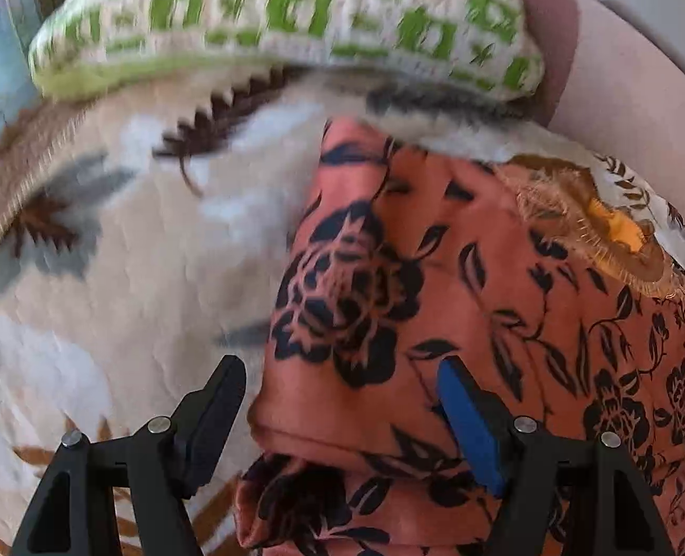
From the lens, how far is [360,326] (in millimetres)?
120

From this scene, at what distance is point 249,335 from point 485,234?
0.442ft

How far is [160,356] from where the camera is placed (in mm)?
132

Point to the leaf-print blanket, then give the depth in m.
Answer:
[119,283], 0.146 m

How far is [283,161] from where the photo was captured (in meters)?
0.195

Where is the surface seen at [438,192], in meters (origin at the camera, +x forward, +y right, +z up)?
(0.177, 0.056, 0.050)

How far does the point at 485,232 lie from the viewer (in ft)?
0.548

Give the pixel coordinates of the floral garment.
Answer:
[472, 292]

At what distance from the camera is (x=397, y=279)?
0.138 m

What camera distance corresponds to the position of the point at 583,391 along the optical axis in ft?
0.416

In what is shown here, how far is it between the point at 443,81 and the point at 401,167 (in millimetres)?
131

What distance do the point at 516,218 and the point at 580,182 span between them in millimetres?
118

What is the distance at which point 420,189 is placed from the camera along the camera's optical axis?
0.563ft

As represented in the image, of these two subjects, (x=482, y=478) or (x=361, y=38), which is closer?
(x=482, y=478)

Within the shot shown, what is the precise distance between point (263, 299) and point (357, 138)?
0.318ft

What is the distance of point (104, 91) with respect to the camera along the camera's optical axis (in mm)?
215

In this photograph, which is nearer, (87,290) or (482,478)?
(482,478)

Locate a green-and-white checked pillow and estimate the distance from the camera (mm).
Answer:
[288,4], 167 mm

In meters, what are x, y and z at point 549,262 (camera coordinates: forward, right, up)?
(0.167, 0.126, 0.009)

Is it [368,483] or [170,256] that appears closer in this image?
[368,483]
